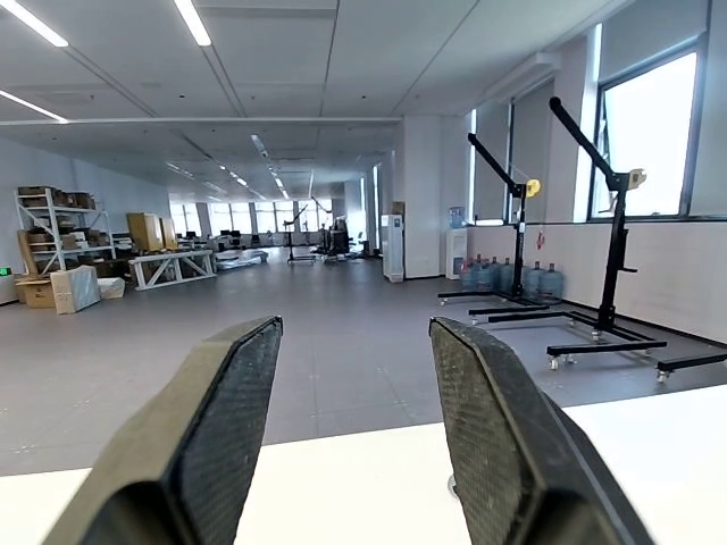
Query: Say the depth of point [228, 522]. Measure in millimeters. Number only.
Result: 66
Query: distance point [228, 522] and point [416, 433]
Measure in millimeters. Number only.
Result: 461
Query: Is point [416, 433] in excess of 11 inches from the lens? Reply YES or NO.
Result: YES
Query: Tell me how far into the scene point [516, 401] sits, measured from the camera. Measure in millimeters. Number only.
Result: 61
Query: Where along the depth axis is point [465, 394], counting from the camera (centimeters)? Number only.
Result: 7.7
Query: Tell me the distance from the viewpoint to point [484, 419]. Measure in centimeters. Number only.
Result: 6.6
